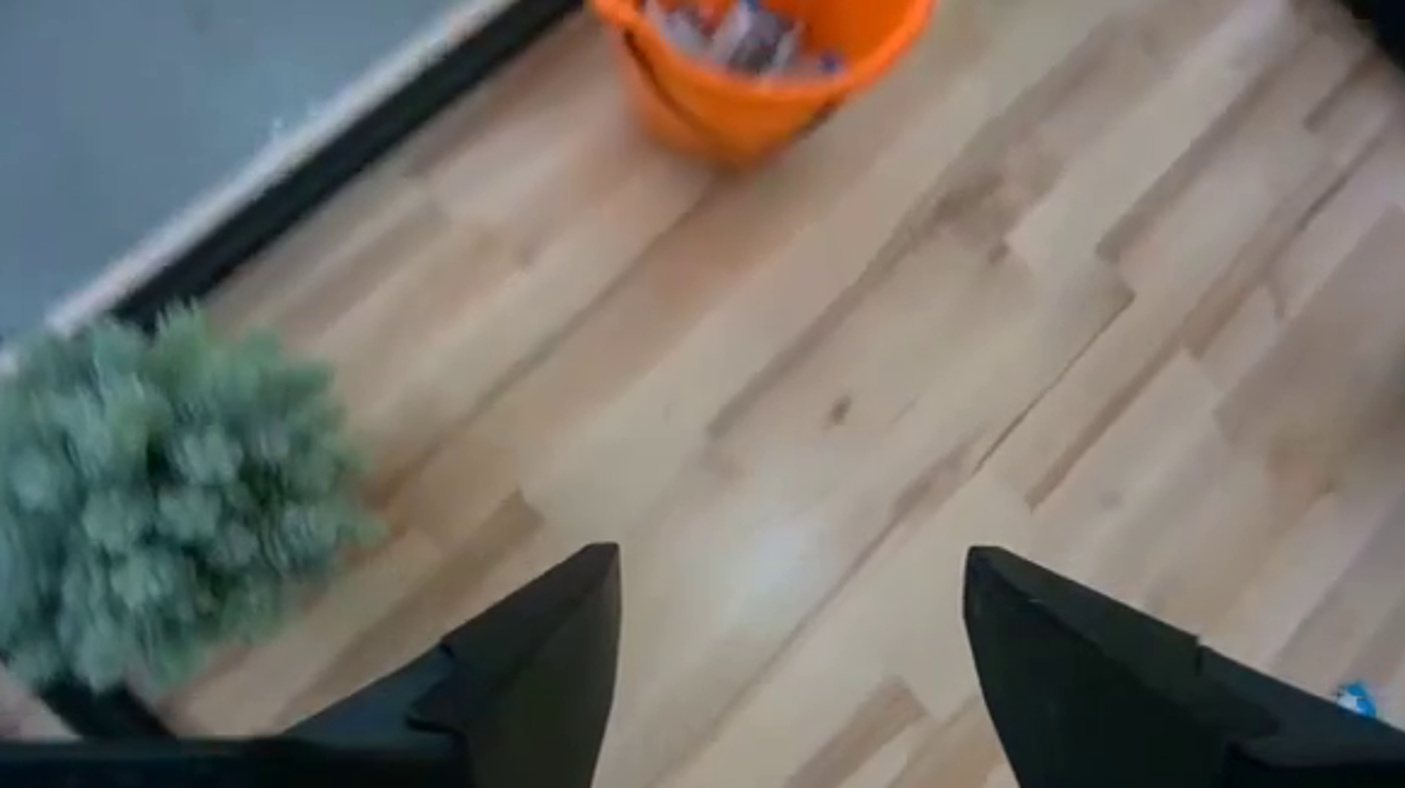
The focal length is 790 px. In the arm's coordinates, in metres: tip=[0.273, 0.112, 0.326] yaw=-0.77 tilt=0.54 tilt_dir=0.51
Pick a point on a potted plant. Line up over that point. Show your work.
Potted plant: at (124, 494)
Where the gripper would land: (644, 573)
Offset right in the image ≈ -0.193 m
Offset up in the image ≈ 0.028 m
Image right, in the arm's axes = (cos(yaw), sin(yaw)) = (cos(-0.77), sin(-0.77)) = (0.718, -0.696)
Image up, in the arm's axes = (-sin(yaw), cos(yaw)) = (0.696, 0.718)
Move = offset right * image right + offset up * image up = -0.193 * (0.718, -0.696) + 0.028 * (0.696, 0.718) = (-0.119, 0.154) m
New position = tip + move = (0.273, 0.112) + (-0.119, 0.154) = (0.154, 0.266) m
Distance to move = sqrt((-0.119)^2 + 0.154^2) = 0.195 m
Lined up already (within 0.02 m)? 0.195 >= 0.02, so no
